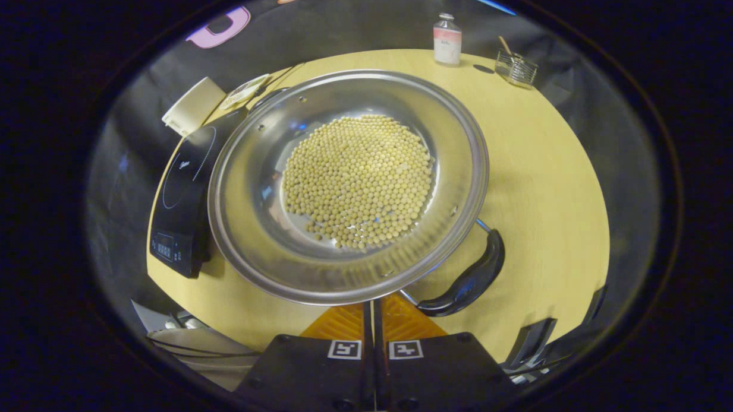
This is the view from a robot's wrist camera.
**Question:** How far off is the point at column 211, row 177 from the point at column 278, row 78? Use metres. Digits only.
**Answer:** 0.409

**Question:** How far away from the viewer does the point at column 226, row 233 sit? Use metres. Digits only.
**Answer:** 0.152

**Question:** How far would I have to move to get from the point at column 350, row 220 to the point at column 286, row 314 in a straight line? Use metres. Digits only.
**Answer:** 0.150

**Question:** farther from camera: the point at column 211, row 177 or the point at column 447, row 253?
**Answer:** point at column 211, row 177

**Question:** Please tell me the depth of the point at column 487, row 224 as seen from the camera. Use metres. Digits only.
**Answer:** 0.174

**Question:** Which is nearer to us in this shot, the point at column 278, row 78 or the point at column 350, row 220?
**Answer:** point at column 350, row 220

